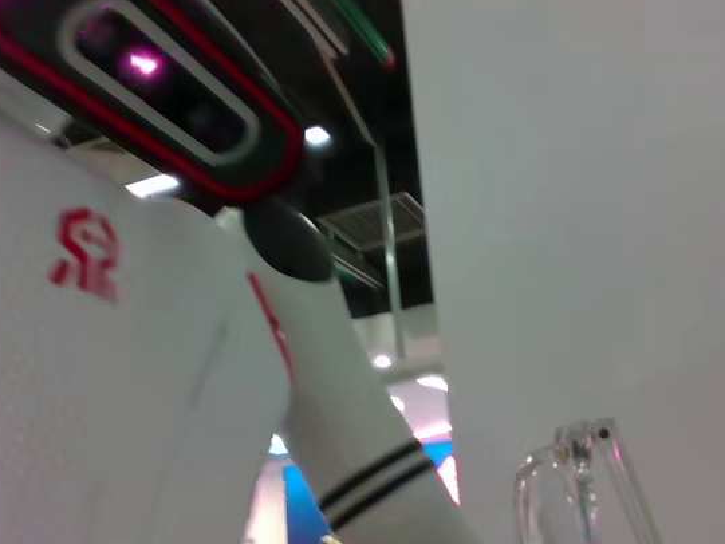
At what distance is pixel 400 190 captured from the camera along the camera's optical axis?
3780 mm

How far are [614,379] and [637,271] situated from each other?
10.5 cm

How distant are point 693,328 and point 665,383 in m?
0.06

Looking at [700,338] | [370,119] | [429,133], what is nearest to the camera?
[700,338]

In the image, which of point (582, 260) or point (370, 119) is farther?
point (370, 119)

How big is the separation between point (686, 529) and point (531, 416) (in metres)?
0.17

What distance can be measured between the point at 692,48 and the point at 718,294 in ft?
0.81

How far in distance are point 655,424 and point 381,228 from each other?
134.48 inches

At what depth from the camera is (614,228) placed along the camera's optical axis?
77.9 centimetres

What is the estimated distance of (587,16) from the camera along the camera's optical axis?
856mm

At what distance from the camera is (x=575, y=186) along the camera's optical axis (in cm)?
81.1

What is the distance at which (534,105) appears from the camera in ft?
2.82

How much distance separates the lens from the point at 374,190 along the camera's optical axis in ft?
12.75

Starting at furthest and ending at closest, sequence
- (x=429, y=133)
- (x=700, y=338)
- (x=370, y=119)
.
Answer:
1. (x=370, y=119)
2. (x=429, y=133)
3. (x=700, y=338)

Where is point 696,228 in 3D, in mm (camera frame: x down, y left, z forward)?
(-40, -306, 739)

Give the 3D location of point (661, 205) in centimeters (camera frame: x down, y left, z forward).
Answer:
(-6.3, -28.2, 76.1)

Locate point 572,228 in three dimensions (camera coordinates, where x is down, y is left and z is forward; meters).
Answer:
(-0.043, -0.209, 0.800)

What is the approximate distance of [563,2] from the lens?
34.45 inches

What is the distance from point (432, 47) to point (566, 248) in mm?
306

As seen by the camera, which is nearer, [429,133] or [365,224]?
[429,133]

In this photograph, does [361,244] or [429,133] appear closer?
[429,133]

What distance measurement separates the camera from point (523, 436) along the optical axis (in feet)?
2.53

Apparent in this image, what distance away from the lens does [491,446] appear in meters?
0.79
